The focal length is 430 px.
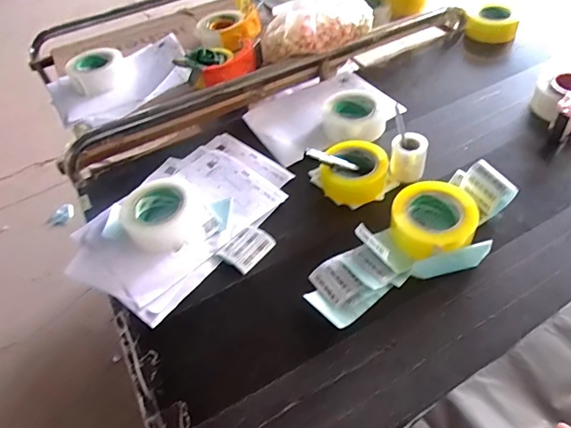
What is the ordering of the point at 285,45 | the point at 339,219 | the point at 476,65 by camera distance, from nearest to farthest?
1. the point at 339,219
2. the point at 285,45
3. the point at 476,65

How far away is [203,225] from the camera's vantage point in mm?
731

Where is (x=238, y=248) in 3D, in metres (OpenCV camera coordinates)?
(-0.073, 0.056, 0.680)

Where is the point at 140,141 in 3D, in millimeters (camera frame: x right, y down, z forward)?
(-304, -154, 913)

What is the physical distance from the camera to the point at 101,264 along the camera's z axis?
0.70 metres

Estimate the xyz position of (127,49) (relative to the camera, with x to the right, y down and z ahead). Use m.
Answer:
(-0.399, -0.418, 1.097)

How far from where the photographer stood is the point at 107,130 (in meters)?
0.85

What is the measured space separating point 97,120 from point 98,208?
221 mm

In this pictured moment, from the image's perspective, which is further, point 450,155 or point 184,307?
point 450,155

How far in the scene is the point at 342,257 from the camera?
0.64m

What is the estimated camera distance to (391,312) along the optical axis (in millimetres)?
582

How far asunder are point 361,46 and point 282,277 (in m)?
0.63

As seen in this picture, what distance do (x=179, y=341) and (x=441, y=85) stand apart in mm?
768

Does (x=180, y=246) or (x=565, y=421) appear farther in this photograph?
(x=180, y=246)

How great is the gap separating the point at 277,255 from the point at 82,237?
0.35m

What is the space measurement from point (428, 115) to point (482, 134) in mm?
117

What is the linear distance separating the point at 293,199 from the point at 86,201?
39.1 centimetres

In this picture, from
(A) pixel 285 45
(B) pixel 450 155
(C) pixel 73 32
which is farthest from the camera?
(C) pixel 73 32

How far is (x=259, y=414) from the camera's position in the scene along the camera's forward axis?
1.700 ft

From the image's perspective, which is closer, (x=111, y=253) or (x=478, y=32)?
(x=111, y=253)

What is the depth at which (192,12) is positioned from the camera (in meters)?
1.26

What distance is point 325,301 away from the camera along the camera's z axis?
59.8cm

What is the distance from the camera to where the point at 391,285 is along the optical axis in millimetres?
605
